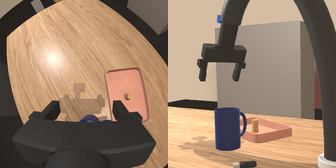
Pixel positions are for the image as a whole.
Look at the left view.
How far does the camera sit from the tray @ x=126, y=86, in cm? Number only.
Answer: 34.2
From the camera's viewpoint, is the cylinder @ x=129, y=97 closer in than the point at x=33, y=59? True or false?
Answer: True
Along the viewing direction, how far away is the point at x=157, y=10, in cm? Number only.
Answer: 81.8
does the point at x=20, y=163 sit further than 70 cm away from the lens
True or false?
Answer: True
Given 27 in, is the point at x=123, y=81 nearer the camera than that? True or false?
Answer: True
